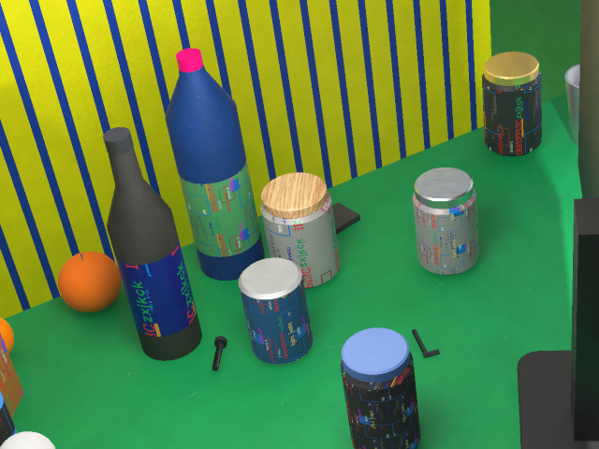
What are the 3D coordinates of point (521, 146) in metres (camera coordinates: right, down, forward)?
(0.316, -0.111, 1.586)

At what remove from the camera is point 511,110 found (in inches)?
61.08

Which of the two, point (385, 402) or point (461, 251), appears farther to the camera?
point (461, 251)

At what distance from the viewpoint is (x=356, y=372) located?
43.53 inches

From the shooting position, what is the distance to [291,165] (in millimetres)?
1980

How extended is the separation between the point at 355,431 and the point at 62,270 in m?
0.468

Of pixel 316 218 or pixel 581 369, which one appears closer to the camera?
pixel 581 369

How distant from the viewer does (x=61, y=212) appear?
1.814 metres

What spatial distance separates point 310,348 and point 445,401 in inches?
7.12

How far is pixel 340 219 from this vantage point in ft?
4.991

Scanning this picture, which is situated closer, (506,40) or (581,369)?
(581,369)

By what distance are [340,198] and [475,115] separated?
0.636 meters

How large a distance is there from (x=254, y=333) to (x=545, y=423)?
13.59 inches

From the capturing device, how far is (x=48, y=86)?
1694 mm

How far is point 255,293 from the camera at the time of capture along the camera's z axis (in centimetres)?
125.9

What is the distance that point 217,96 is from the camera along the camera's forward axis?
4.361 feet

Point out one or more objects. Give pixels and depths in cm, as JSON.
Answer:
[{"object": "bolt", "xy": [219, 346], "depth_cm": 134.3}, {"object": "jar", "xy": [512, 104], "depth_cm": 154.5}]

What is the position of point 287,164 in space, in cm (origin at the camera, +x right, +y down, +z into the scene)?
(-2.1, -10.7, 197.5)
